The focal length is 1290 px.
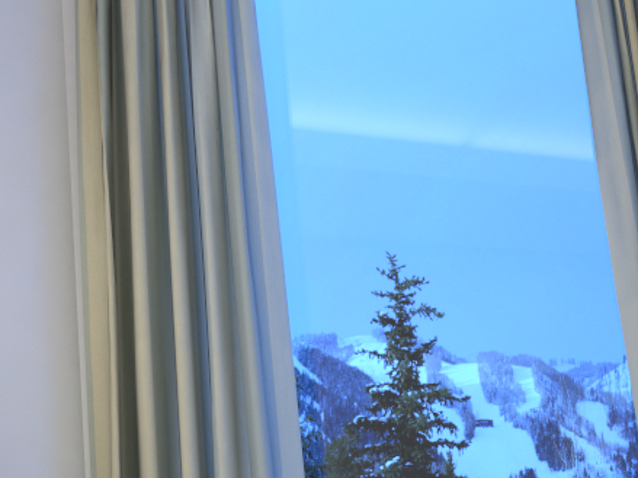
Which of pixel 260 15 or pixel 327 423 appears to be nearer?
pixel 327 423

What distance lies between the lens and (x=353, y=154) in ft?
7.85

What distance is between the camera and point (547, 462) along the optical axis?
2211mm

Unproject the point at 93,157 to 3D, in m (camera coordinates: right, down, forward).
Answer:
(-0.42, -0.15, 2.37)

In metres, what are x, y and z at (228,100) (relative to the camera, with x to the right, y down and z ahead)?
(-0.16, -0.24, 2.30)

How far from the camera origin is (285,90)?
8.03 ft

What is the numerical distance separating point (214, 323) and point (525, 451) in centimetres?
58

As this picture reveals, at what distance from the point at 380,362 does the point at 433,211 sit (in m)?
0.29

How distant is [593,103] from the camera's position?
7.16 feet

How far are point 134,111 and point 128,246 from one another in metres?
0.25

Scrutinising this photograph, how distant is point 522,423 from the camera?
7.32 ft

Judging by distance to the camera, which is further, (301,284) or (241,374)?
(301,284)

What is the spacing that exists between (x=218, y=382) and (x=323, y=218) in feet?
1.26

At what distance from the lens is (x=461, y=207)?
233 cm

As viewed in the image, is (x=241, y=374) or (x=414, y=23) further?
(x=414, y=23)

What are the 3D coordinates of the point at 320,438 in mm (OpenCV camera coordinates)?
(2, 358, 2304)

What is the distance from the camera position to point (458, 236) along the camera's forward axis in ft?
7.61

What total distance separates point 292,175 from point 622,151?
1.97ft

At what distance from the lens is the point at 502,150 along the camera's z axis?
2.33 meters

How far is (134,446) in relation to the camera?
2.28 metres

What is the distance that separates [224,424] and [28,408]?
0.38 meters
